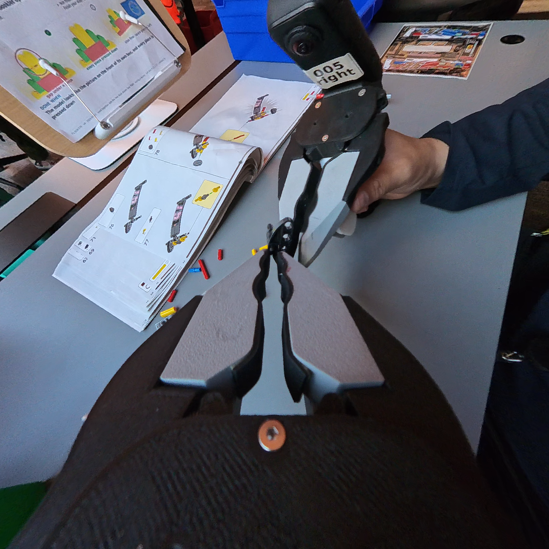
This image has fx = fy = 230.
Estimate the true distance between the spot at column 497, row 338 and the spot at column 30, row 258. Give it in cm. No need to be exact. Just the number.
60

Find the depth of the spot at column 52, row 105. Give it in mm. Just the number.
322

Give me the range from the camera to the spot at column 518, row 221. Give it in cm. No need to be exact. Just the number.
25

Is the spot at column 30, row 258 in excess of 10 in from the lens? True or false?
True.

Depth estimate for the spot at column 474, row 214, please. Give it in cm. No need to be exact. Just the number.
26

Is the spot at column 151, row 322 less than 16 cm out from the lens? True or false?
False.

